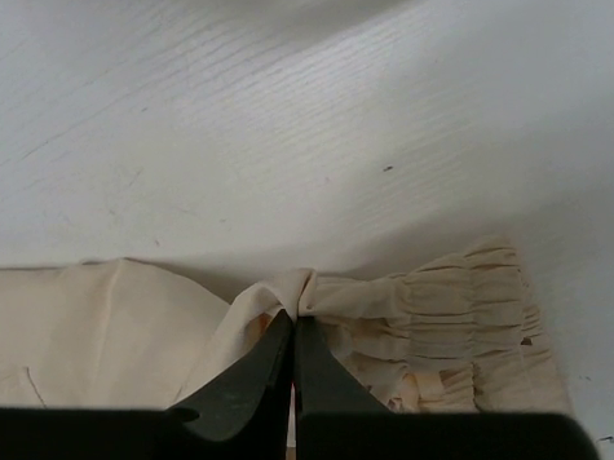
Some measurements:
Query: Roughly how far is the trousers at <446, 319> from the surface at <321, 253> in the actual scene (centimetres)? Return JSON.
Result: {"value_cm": 6.6}
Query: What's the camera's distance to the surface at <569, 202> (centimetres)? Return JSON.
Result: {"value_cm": 21.2}
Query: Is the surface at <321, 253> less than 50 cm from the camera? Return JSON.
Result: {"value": true}
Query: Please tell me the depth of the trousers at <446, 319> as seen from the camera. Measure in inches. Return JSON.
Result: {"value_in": 8.7}
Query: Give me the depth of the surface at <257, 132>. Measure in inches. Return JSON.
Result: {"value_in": 9.2}
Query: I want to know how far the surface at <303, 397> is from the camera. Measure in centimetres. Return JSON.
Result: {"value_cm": 8.2}
